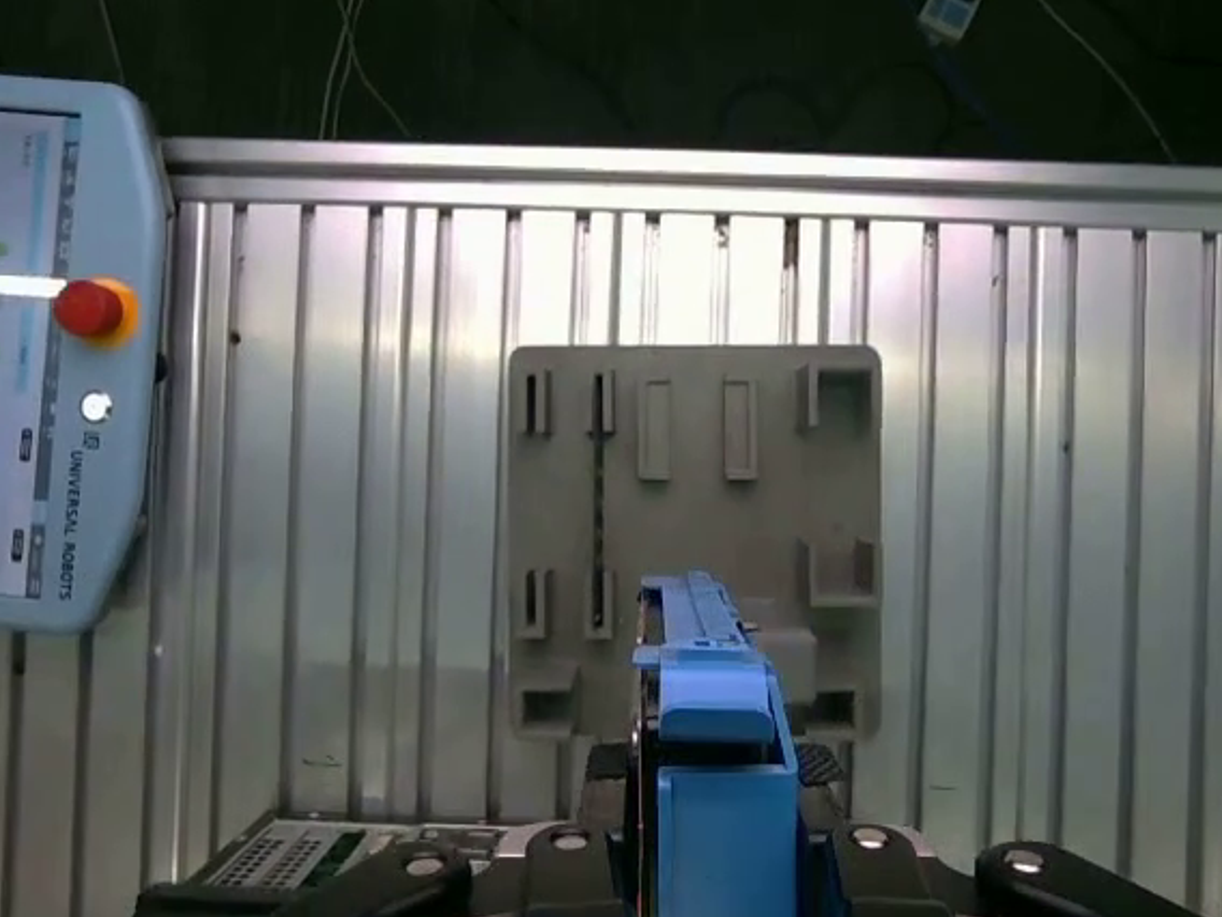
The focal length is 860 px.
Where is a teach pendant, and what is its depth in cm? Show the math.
Position in the image: (31, 360)
Edges: (69, 82), (69, 631)
Size in pixels = 631 - 82 = 549 px
Physical size ≈ 29.5 cm
Distance = focal length * physical size / size in pixels = 860 * 29.5 / 549 = 46.2 cm
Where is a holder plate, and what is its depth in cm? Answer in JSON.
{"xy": [695, 534], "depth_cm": 47.7}
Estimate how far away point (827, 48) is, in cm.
132.8
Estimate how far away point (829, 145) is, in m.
1.33
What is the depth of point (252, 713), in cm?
48.8
